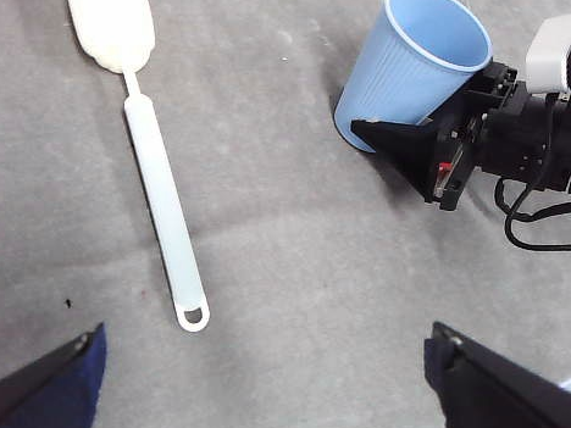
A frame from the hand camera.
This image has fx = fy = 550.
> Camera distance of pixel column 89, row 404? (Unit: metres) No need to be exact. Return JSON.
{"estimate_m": 0.12}
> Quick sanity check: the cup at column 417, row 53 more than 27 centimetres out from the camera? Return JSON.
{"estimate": true}
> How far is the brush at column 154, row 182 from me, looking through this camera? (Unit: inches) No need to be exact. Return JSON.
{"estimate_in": 14}
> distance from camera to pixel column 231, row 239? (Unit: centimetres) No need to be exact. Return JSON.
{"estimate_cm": 37}
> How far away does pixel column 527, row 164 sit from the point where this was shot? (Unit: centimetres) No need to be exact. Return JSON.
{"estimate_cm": 35}
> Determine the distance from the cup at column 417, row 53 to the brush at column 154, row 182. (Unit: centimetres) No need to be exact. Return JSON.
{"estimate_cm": 18}
